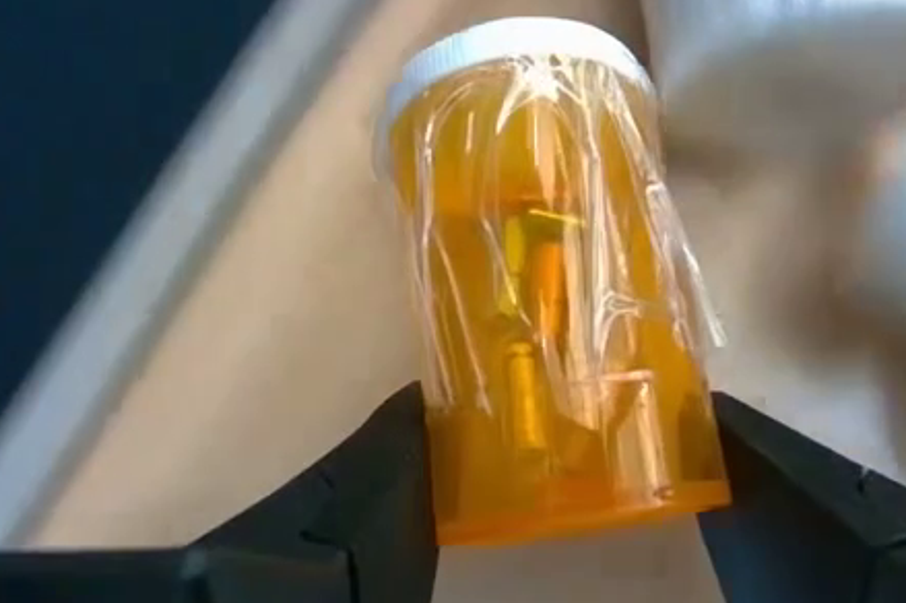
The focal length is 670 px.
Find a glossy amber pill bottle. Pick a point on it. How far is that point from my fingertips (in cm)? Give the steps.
Where the fingertips would meet: pixel (569, 411), depth ≈ 11.0 cm
Glossy amber pill bottle: pixel (554, 290), depth ≈ 8.2 cm
Forward = object depth - fingertip depth = 8.2 - 11.0 = -2.8 cm
Right of the fingertips ≈ -0.4 cm
Down from the fingertips ≈ -2.0 cm
Straight-line distance = √(forward² + right² + down²) = √((-2.8)² + (-0.4)² + (-2.0)²) = 3.5 cm
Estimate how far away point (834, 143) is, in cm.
12.4
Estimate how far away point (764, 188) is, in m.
0.128
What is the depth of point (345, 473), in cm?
7.3
